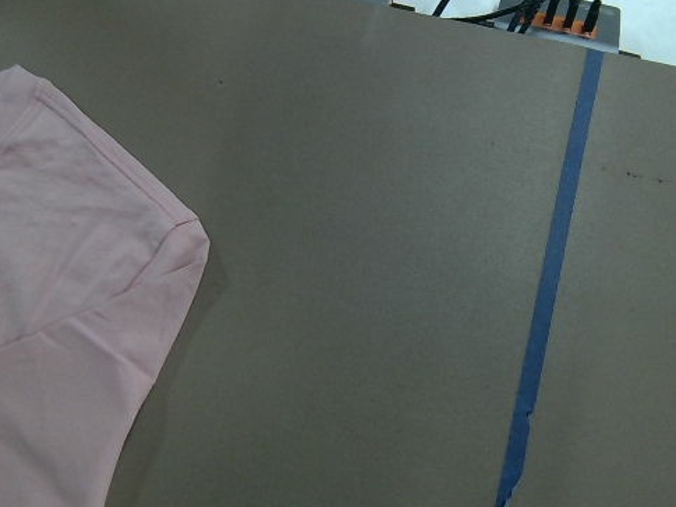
Need to know the nearer one: the surface at x=535, y=474 or the surface at x=160, y=194.
=> The surface at x=535, y=474.
Is the separation between the surface at x=569, y=201 and the camera under 7.3 in? Write 1 for yes and 0 for no.
=> 0
What is the distance between the camera and the surface at x=519, y=38?
=> Roughly 15.6 in.
Say the depth of the surface at x=94, y=422.
=> Roughly 13.1 in.
In this photo, does the surface at x=588, y=172 lie less than 30 in from the point the shot was taken from? Write 1 for yes and 0 for no.
=> 1
What's the range from the camera to the surface at x=31, y=308?
=> Roughly 13.9 in.
Q: distance between the surface at x=588, y=172 and the surface at x=160, y=194?
=> Roughly 9.6 in.
